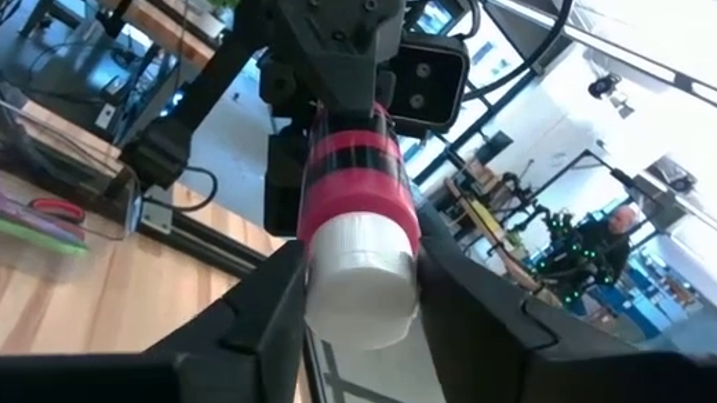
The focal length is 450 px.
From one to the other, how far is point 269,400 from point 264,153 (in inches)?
149.57

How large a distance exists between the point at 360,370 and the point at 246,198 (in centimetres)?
131.2

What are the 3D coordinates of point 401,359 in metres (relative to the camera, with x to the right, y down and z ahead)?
(0.278, 1.031, 2.991)

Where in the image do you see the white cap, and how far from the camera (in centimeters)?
(357, 305), 10.1 centimeters

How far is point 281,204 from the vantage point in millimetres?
256

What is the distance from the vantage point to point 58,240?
51.0cm

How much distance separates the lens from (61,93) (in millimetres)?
2055

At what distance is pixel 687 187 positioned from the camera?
4.13m

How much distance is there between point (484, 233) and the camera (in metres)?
3.92

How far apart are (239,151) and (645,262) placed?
3.76 m

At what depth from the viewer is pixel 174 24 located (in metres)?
1.46

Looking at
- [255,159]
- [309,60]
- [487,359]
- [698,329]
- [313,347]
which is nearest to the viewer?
[487,359]

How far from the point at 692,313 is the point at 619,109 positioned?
1.92 m

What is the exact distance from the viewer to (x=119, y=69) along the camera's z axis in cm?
259.8

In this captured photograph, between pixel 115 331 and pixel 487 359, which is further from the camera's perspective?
pixel 115 331

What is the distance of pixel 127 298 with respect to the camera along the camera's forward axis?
0.57 metres

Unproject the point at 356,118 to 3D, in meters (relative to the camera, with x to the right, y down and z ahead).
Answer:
(-0.001, -0.029, 0.153)
